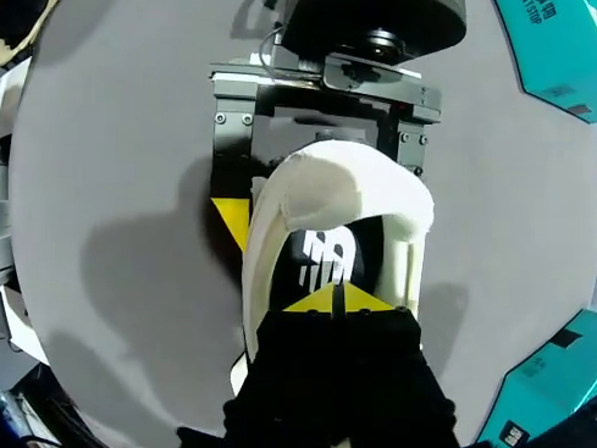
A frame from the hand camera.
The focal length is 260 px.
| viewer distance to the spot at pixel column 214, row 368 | 18.8 cm. |
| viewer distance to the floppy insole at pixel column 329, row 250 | 14.3 cm. |
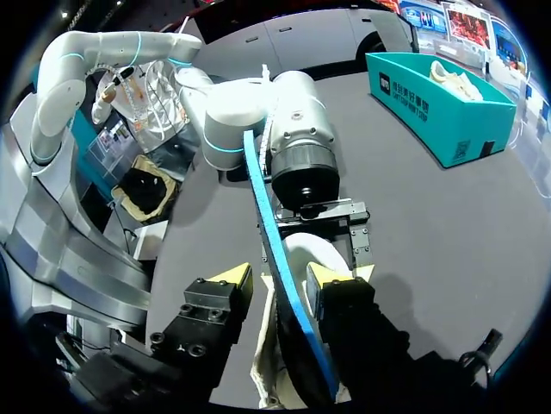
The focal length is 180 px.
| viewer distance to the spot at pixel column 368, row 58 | 36.1 cm. |
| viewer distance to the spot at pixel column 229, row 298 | 7.4 cm. |
